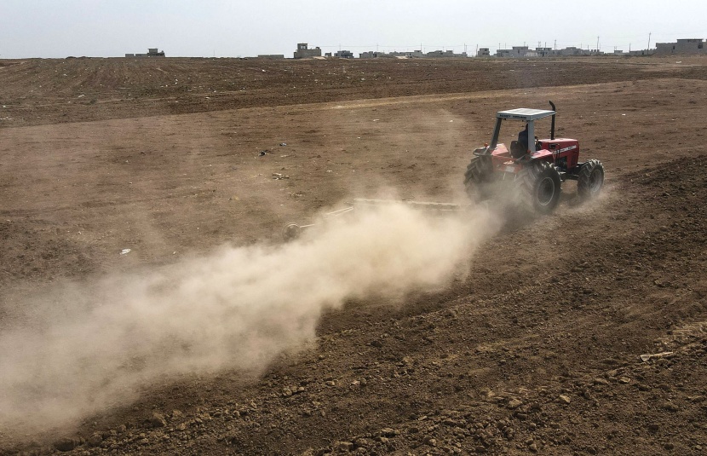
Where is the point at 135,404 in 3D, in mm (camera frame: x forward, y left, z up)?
(4988, 1931, -1565)

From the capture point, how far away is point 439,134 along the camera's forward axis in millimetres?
18000

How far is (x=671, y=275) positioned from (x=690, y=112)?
52.9ft

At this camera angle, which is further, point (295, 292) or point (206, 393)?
point (295, 292)

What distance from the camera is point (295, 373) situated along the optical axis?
5.34m

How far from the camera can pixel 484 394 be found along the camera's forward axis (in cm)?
491

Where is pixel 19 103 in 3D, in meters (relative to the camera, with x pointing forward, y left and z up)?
(24.47, 14.55, 5.41)

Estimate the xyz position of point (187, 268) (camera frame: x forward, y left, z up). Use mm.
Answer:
(7742, 2282, -563)

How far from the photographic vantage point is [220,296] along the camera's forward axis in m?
6.75

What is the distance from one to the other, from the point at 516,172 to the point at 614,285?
257 centimetres

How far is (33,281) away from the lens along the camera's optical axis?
7508 millimetres

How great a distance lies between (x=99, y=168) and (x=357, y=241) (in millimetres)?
8715

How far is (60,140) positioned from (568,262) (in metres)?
15.6

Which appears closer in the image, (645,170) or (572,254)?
(572,254)

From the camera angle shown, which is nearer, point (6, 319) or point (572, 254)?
point (6, 319)

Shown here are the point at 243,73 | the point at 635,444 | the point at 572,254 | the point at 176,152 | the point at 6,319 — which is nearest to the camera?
the point at 635,444

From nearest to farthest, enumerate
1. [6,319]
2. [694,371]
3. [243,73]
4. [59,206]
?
1. [694,371]
2. [6,319]
3. [59,206]
4. [243,73]

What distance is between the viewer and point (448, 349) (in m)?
5.65

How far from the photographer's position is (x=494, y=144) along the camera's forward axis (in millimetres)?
9609

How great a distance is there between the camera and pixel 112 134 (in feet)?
59.9

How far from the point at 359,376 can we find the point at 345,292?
5.72 feet

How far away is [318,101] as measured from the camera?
25672mm

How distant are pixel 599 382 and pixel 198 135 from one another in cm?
1558
